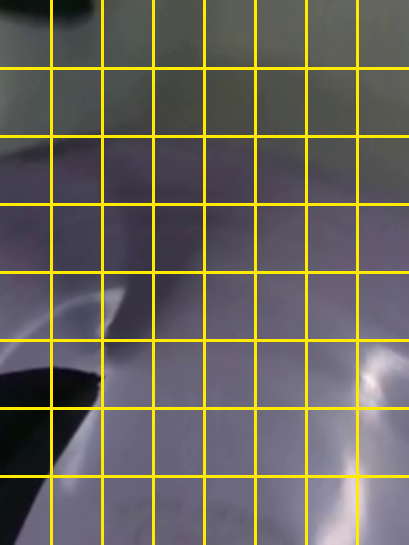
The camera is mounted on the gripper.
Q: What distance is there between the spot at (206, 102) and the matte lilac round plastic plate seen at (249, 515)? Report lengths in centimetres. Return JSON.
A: {"value_cm": 8.1}
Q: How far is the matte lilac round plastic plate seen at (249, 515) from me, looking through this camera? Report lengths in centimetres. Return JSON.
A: {"value_cm": 14.8}
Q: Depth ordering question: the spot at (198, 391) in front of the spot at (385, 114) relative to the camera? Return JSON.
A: {"value": false}
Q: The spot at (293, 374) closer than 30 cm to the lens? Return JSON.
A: {"value": true}
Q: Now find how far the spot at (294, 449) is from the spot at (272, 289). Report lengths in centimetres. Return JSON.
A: {"value_cm": 3.1}
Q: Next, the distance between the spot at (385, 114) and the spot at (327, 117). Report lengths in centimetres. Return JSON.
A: {"value_cm": 1.0}
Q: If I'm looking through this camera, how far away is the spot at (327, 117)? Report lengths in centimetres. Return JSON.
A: {"value_cm": 13.0}
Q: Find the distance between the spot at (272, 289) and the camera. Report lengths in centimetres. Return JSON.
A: {"value_cm": 13.2}
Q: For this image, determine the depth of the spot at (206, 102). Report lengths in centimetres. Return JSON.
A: {"value_cm": 13.8}
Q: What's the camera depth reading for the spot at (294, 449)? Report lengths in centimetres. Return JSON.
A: {"value_cm": 14.0}
